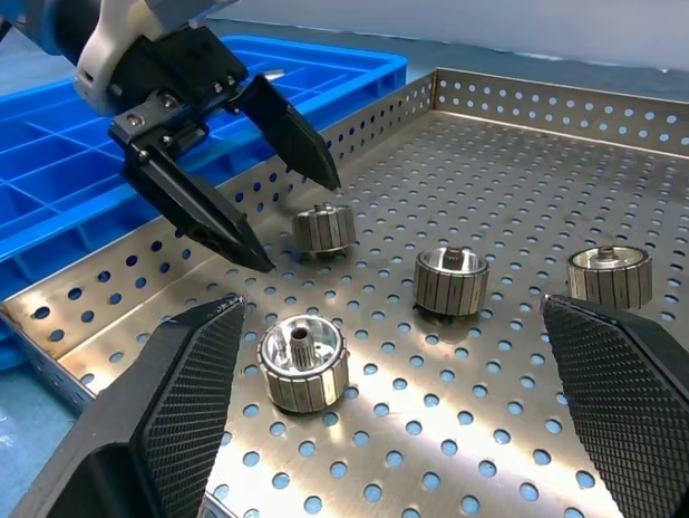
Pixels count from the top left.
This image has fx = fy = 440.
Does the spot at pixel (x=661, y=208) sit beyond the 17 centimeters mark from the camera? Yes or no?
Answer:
Yes
